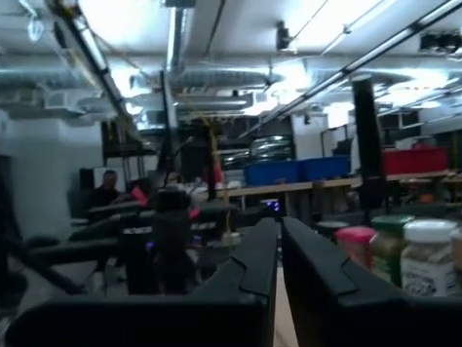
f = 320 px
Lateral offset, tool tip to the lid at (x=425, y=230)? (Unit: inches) right 6.1 in
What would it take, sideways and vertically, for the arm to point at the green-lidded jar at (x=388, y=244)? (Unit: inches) right 5.5 in; down 5.2 in
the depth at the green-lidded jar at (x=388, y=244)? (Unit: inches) around 13.5 in
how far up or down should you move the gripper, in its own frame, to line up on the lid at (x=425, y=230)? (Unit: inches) down 3.8 in
